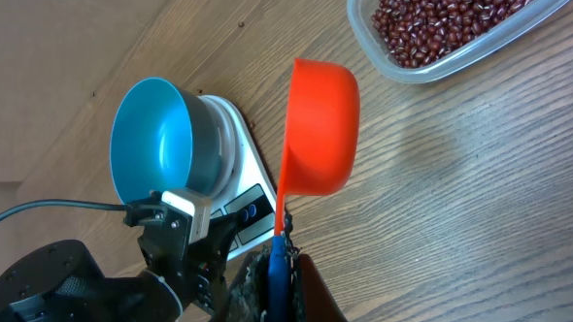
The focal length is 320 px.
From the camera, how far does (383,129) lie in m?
0.32

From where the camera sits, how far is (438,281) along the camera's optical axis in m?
0.28

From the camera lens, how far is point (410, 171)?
30.0 cm

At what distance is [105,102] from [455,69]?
0.64 meters

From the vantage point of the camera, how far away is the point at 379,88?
12.55 inches

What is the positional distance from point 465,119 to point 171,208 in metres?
0.27

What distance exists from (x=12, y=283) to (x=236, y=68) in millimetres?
326

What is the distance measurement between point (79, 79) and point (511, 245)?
0.73 meters

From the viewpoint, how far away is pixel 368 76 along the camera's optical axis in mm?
326

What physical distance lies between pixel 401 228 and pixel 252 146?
0.634 feet

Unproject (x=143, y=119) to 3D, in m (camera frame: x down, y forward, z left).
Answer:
(-0.056, 0.423, 0.192)

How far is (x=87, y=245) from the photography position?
655 millimetres

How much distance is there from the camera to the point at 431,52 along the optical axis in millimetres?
249

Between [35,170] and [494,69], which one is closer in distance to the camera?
[494,69]

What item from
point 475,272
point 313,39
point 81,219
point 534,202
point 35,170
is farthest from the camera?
point 35,170

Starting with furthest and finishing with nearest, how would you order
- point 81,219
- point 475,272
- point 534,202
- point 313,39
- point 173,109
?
1. point 81,219
2. point 173,109
3. point 313,39
4. point 475,272
5. point 534,202

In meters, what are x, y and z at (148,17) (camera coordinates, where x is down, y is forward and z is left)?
(-0.253, 0.550, 0.244)

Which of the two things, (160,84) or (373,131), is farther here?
(160,84)

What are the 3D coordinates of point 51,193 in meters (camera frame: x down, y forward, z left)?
(0.079, 0.765, 0.569)

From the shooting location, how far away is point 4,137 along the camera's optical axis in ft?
2.26

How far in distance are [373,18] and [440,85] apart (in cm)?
8.7

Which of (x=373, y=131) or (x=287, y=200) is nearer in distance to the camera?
(x=373, y=131)

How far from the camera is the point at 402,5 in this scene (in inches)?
10.35
